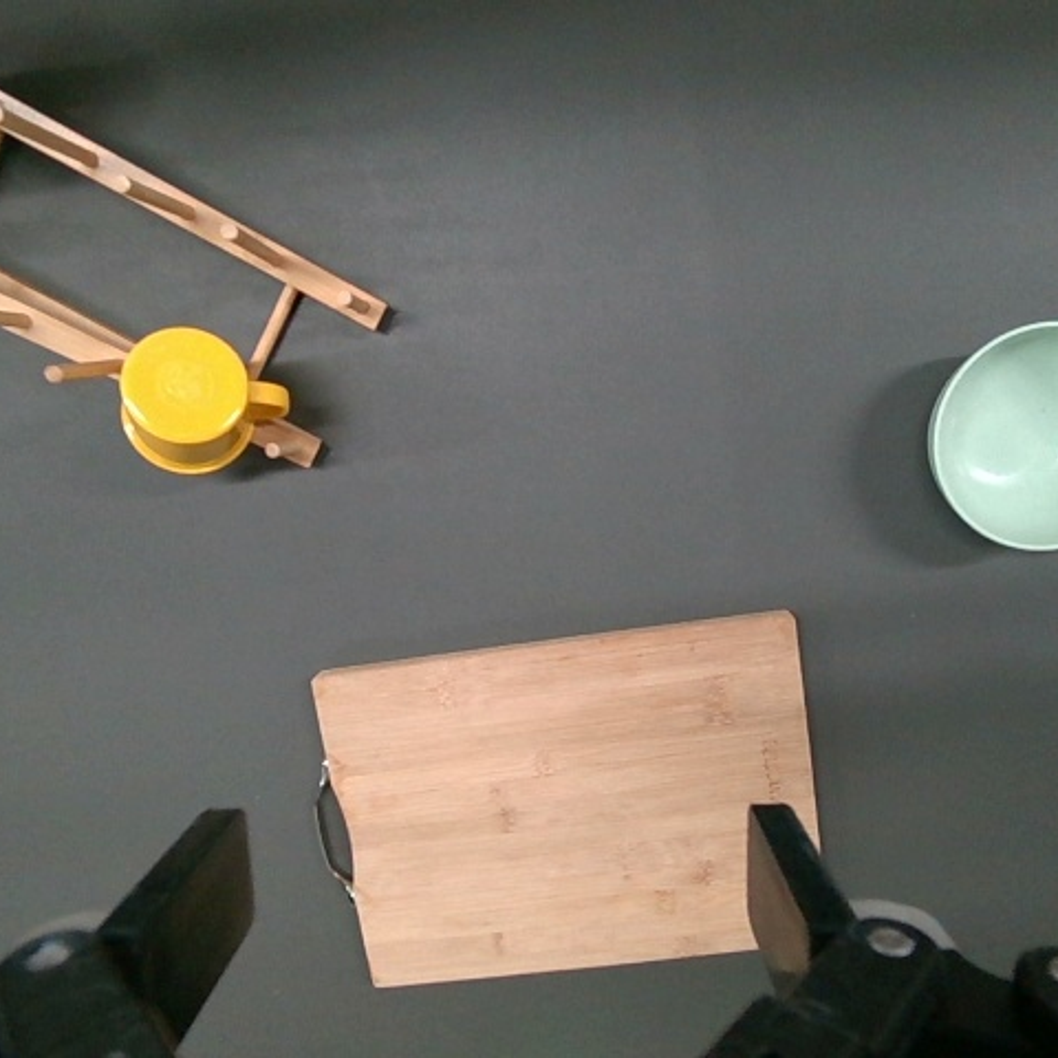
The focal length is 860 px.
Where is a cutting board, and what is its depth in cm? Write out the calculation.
Position in the image: (545, 799)
Opposite edges: (349, 834), (811, 774)
Apparent size = sqrt((811 - 349)**2 + (834 - 774)**2) = 466 px
Actual size ~ 32.4 cm
Depth = focal length * actual size / apparent size = 860 * 32.4 / 466 = 59.8 cm
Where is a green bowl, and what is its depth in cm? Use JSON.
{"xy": [1045, 441], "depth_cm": 54.3}
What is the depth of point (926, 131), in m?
0.530
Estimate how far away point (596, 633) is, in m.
0.582
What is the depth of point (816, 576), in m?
0.572
